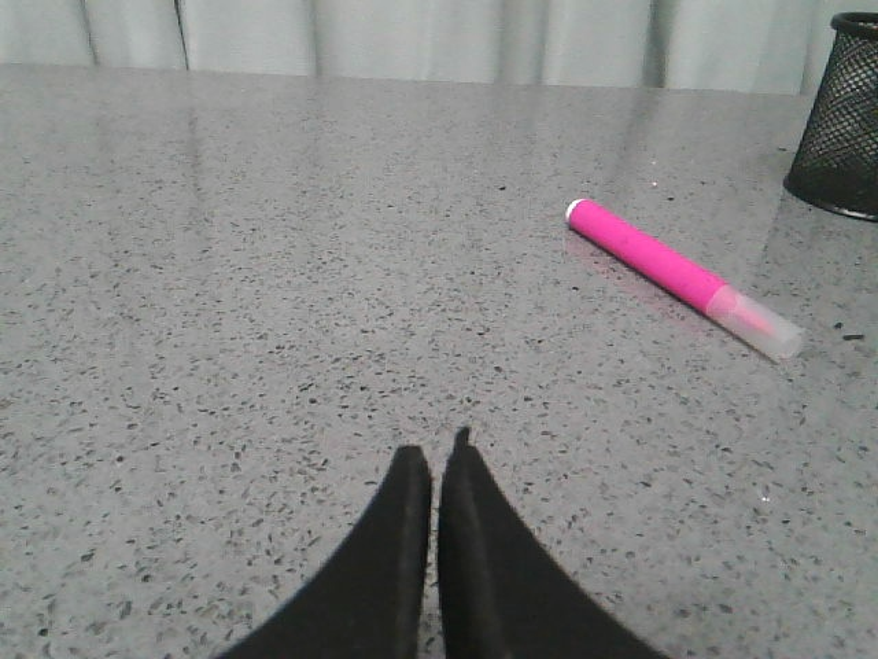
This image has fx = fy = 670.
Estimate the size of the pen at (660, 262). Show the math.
Real span ≈ 12.7 cm
Endpoints: (571, 205), (797, 350)
Span in the image = √((797 − 571)² + (350 − 205)²) = 269 px
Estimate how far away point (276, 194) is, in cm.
36.8
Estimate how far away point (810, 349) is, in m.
0.268
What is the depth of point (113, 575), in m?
0.165
